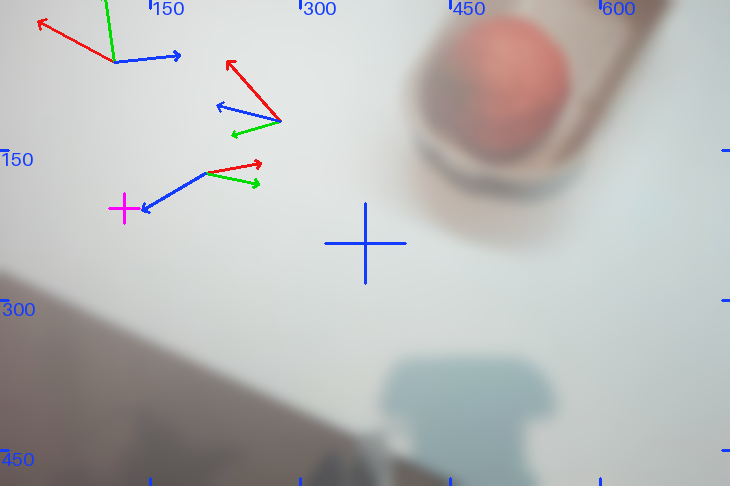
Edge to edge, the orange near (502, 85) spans 73 millimetres.
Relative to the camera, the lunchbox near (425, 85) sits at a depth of 345 millimetres.
